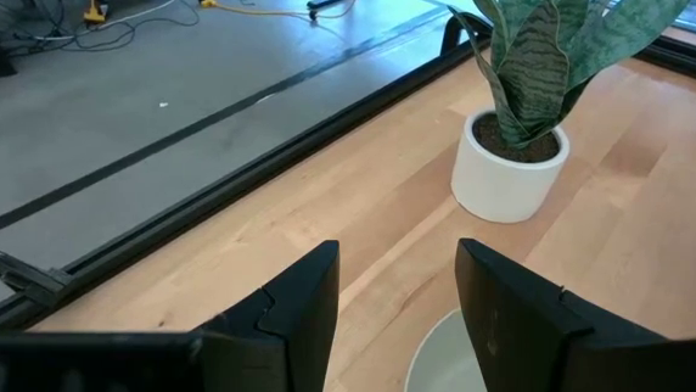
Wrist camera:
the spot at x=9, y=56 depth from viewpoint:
244 cm
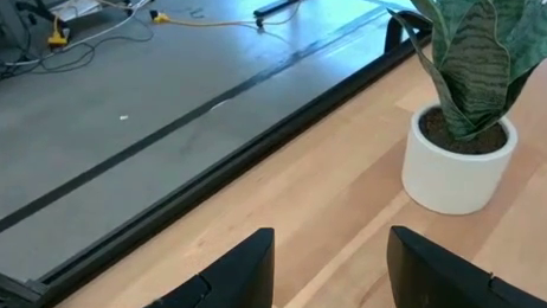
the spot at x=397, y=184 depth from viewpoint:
40 cm
